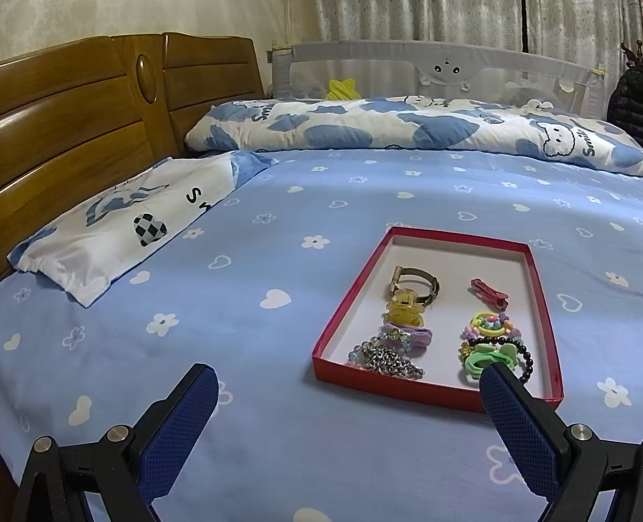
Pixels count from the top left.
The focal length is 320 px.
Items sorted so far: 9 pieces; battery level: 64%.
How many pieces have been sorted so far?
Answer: 9 pieces
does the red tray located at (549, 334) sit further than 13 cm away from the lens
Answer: Yes.
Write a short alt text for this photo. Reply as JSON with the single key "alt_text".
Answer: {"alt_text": "A red-rimmed tray of hair accessories and jewelry on a blue patterned bed, with two black gripper fingers in front."}
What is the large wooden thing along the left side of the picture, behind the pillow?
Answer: A headboard
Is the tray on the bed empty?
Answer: No, it holds several small items.
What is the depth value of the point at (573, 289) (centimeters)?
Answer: 32.9 cm.
